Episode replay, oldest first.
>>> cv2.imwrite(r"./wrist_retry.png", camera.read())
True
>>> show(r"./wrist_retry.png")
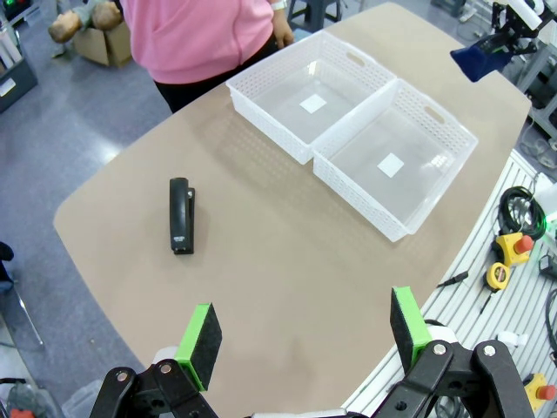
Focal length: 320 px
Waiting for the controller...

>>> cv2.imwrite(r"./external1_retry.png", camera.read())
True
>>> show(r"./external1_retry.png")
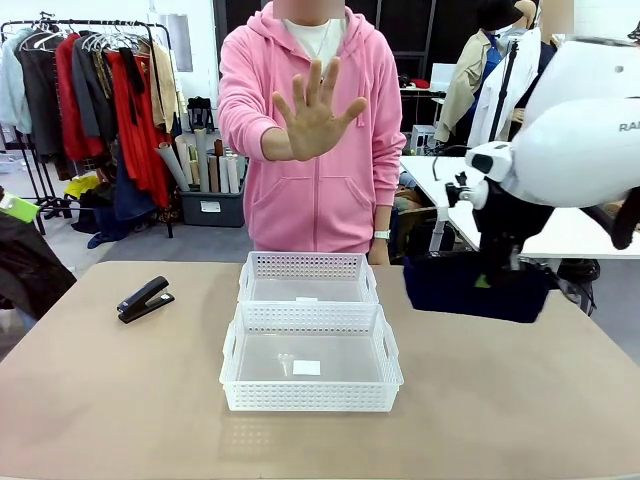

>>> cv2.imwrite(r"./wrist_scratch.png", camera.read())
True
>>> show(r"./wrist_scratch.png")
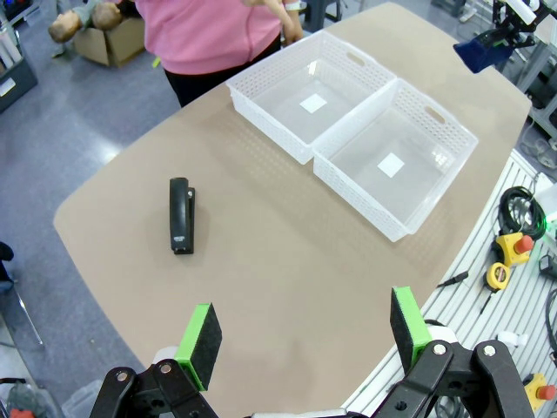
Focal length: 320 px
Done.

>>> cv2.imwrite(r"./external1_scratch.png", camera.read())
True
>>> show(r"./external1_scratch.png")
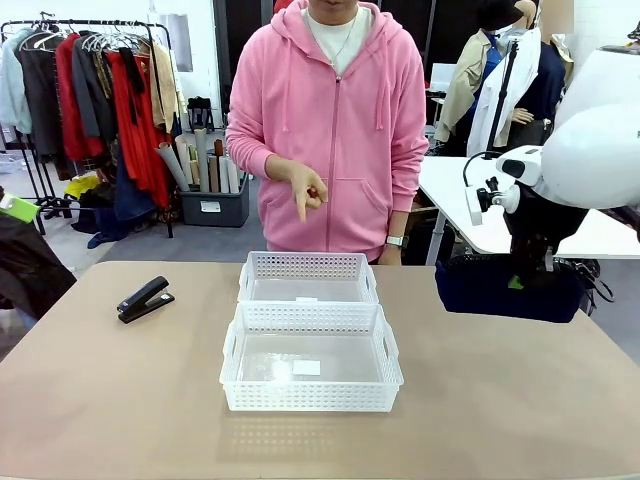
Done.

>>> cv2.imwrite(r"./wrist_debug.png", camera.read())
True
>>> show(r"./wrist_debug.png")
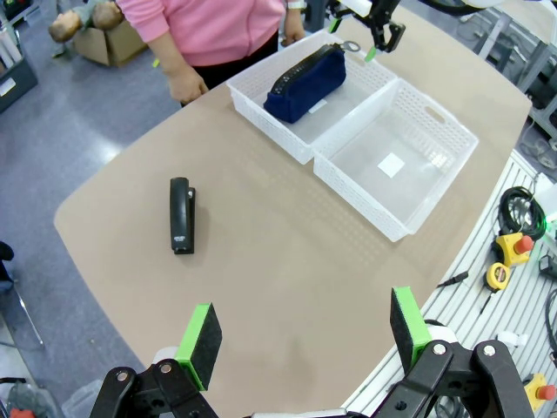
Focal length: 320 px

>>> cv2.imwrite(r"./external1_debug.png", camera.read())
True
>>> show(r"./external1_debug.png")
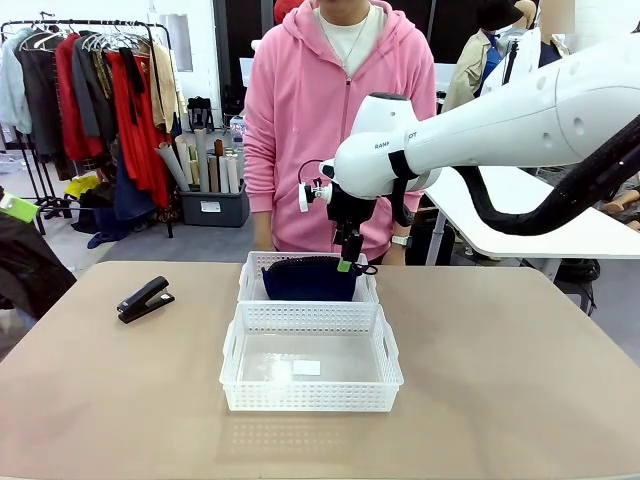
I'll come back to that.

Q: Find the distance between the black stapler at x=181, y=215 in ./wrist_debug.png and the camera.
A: 471mm
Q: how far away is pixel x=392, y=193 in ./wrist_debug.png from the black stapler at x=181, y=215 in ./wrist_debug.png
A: 374mm
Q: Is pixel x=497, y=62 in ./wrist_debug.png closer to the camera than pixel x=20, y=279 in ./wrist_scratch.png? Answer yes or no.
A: no
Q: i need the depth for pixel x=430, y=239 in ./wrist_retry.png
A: 531mm
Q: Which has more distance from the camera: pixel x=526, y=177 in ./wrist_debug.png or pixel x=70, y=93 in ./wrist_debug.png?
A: pixel x=70, y=93 in ./wrist_debug.png
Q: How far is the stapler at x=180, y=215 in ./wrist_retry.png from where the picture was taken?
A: 471mm
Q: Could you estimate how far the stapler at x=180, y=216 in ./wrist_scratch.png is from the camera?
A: 470mm
